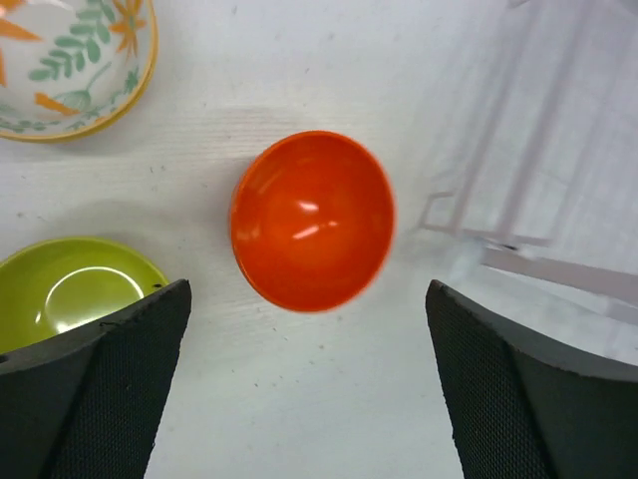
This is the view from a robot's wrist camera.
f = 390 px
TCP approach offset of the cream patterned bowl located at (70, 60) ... 161 millimeters
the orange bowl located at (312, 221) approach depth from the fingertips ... 128 millimeters
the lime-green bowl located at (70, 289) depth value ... 260 millimeters
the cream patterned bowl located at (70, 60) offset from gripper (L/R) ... left by 147 millimeters
